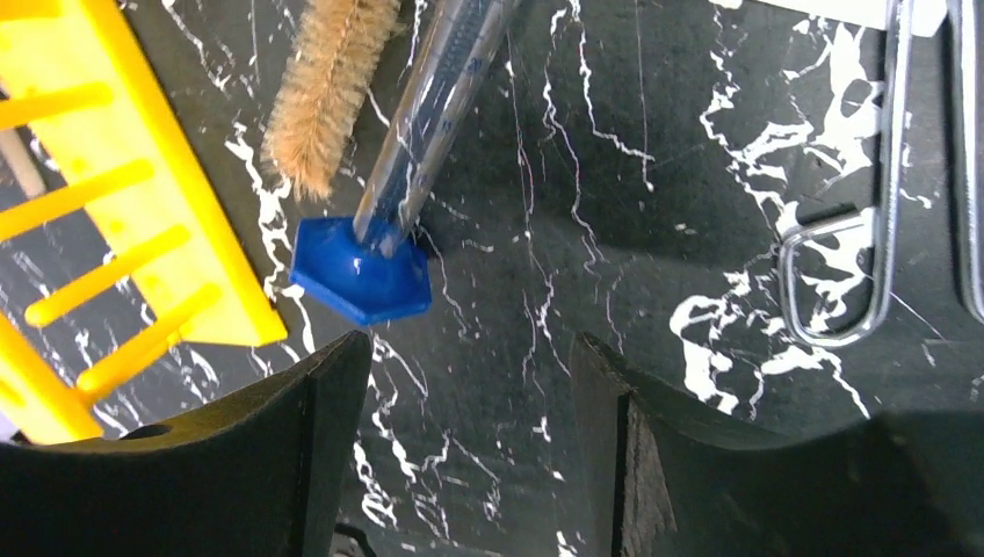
How far forward, along the gripper's axis, is the yellow tube rack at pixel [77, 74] from the tips of the jaws? No need to be exact. -> Something like 114 mm.
Lateral shift needed to align the end effector with the yellow tube rack? No need to be exact. -> Close to 159 mm to the left.
